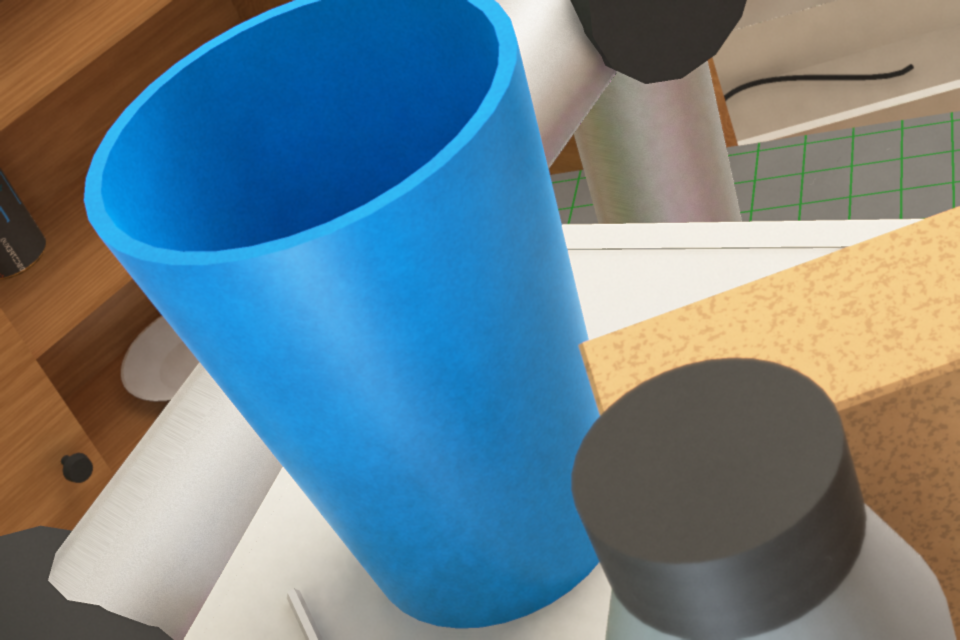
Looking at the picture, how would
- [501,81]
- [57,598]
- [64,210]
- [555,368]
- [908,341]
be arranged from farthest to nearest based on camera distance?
1. [64,210]
2. [57,598]
3. [555,368]
4. [501,81]
5. [908,341]

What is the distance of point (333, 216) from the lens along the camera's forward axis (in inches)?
12.91

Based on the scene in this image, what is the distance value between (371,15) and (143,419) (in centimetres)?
145.8

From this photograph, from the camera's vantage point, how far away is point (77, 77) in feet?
5.553

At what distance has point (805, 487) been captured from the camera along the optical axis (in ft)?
0.580

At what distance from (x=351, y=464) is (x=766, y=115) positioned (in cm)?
165.0

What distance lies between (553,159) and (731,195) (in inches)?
4.27

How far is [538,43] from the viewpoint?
603mm

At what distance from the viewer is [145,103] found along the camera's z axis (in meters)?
0.299

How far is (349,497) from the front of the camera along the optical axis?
0.297 m

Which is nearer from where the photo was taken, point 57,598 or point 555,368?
point 555,368

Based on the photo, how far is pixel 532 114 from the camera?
0.278 metres

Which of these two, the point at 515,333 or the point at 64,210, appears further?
the point at 64,210

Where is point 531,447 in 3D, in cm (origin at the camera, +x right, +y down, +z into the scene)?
(0.9, 2.2, 29.6)

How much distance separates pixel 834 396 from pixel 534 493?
3.57 inches

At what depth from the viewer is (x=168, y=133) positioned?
0.995 ft

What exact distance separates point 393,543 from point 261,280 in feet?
0.231

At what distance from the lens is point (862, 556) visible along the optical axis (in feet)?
0.615

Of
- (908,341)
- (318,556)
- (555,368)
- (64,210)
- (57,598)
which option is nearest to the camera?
(908,341)

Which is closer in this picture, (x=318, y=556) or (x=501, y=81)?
(x=501, y=81)

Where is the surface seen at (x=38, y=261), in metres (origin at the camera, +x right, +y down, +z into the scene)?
(-0.420, -0.056, 1.628)

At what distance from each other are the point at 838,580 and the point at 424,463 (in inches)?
4.55

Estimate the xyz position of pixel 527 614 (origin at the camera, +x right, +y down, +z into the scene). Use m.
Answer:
(0.009, 0.055, 0.321)
